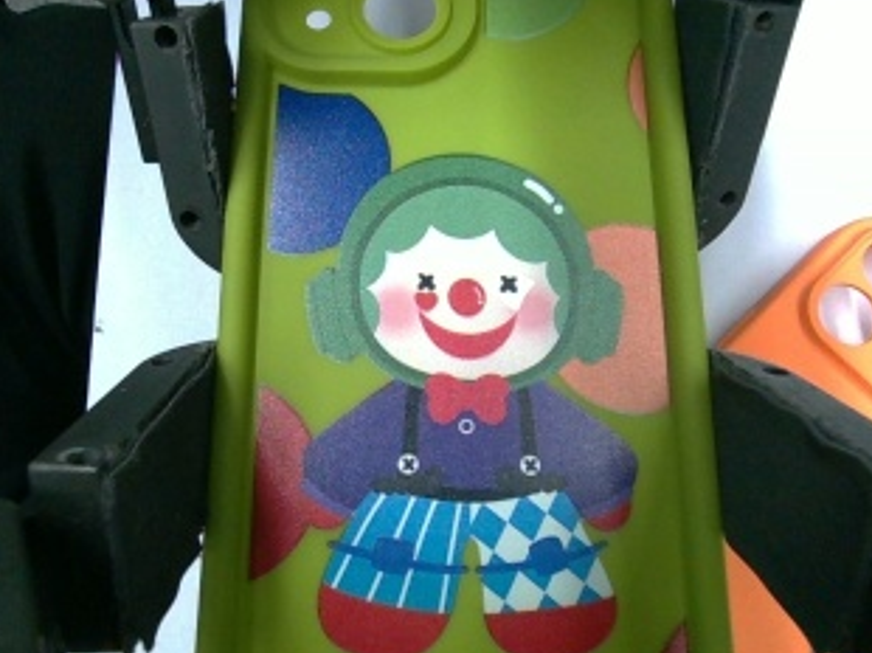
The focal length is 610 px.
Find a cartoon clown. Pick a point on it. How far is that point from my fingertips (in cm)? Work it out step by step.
Where the fingertips would meet: at (444, 367), depth ≈ 11.2 cm
Cartoon clown: at (465, 463), depth ≈ 7.9 cm
Ahead = object depth - fingertip depth = 7.9 - 11.2 = -3.3 cm
Right of the fingertips ≈ 0.0 cm
Down from the fingertips ≈ 1.0 cm
Total distance = √(ahead² + right² + down²) = √((-3.3)² + 0.0² + 1.0²) = 3.4 cm
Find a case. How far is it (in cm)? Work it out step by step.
Location: (465, 519)
Edges: (220, 332), (701, 332)
Size in the image = 701 - 220 = 481 px
Physical size ≈ 6.5 cm
Depth = focal length × physical size / size in the image = 610 × 6.5 / 481 = 8.2 cm
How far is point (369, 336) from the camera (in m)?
0.083
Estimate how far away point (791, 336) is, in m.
0.164
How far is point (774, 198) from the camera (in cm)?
18.7
